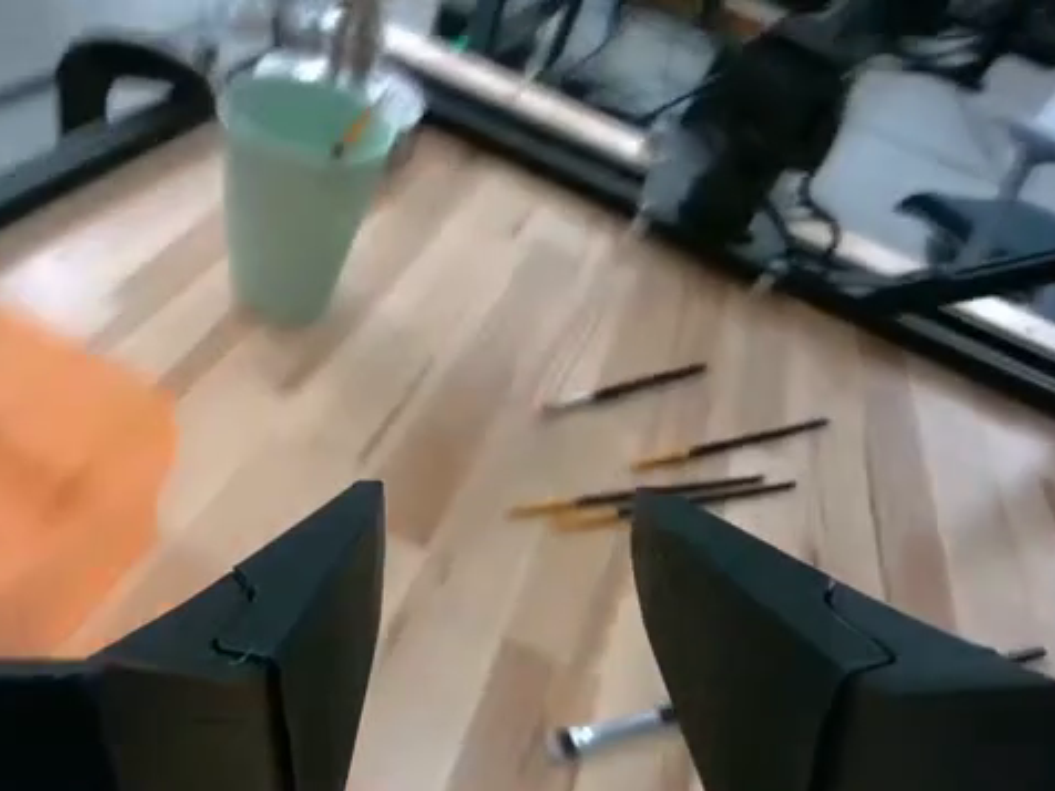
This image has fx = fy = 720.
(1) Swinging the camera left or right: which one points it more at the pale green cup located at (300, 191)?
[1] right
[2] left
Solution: [2] left
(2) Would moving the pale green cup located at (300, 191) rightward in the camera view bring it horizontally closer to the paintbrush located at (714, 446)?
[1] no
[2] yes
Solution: [2] yes
